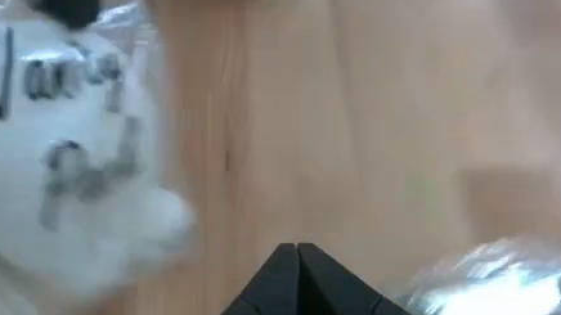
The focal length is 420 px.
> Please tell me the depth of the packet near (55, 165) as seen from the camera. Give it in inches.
6.2 in.
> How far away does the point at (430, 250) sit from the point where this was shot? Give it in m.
0.163 m.
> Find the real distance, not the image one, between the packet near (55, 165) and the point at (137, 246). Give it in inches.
1.8 in.
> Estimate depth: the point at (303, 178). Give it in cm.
17.0 cm.
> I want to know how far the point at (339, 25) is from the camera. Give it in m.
0.209 m.
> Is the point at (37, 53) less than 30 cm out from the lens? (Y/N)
Y.
